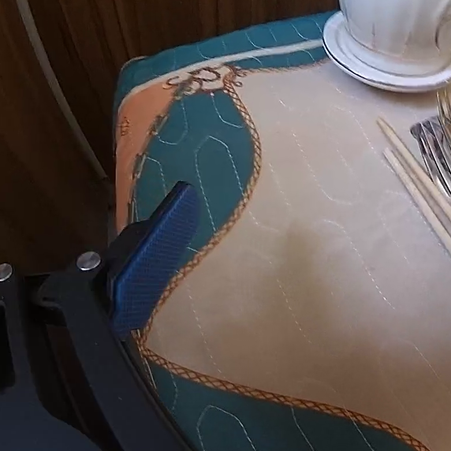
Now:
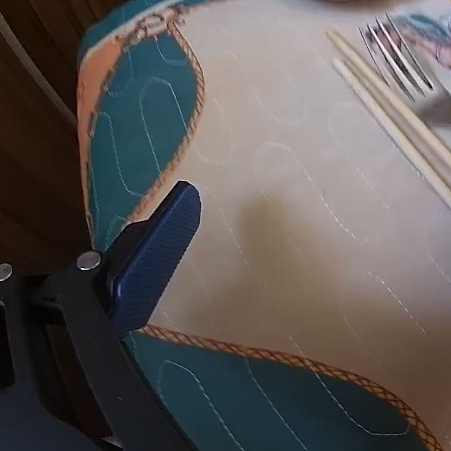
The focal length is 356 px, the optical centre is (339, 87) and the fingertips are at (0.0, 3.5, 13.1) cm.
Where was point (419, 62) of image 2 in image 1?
out of view
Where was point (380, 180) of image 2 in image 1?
[420, 262]
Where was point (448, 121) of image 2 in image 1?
out of view
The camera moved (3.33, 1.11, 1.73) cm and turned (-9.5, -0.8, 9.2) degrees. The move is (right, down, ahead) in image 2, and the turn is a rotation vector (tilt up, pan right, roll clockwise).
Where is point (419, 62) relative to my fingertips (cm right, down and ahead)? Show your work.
Same point in image 1: out of view, so can't triangulate
Depth by eye ≈ 18.0 cm
Right of the camera = (x − centre x) × depth / focal length = (419 − 339) × 18.0 / 356 = 4.0 cm
Down from the camera = (y − centre y) × depth / focal length = (62 − 87) × 18.0 / 356 = -1.3 cm
Offset = (right, down, depth) − fingertips = (4.0, -1.3, 18.0) − (0.0, 3.5, 13.1) = (4.0, -4.8, 4.9) cm
Between the fingers? no
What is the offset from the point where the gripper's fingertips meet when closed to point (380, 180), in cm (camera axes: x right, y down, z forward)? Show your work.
Same point in image 1: (420, 262)
Lens distortion: too large to triangulate
Depth by eye ≈ 13.9 cm
Right of the camera = (x − centre x) × depth / focal length = (380 − 339) × 13.9 / 356 = 1.6 cm
Down from the camera = (y − centre y) × depth / focal length = (180 − 87) × 13.9 / 356 = 3.6 cm
Offset = (right, down, depth) − fingertips = (1.6, 3.6, 13.9) − (0.0, 3.5, 13.1) = (1.6, 0.1, 0.8) cm
Between the fingers? maybe
